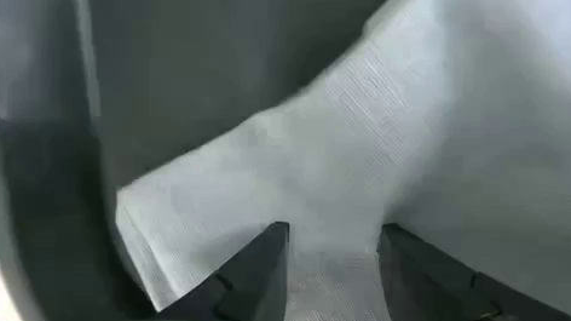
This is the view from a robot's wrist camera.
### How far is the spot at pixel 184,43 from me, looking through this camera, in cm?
Approximately 10.9 centimeters

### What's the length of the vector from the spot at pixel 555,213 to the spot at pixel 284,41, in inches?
Approximately 3.2 inches

